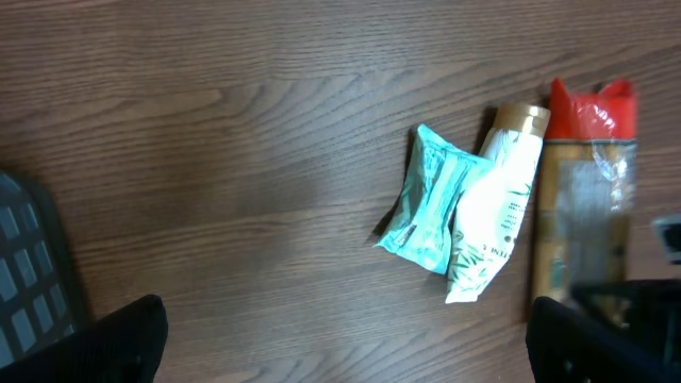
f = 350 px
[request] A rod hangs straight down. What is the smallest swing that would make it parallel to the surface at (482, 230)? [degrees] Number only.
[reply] 85
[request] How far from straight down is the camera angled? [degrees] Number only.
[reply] 12
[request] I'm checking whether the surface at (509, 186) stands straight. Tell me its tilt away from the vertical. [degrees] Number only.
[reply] 64
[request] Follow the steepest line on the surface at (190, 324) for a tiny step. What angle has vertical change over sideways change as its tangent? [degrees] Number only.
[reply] 0
